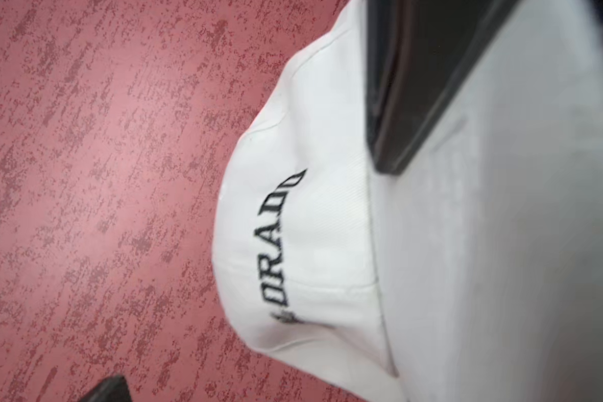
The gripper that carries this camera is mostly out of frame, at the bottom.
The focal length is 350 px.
fingertips to the white cap near (292, 237) along approach axis: 4.3 cm.
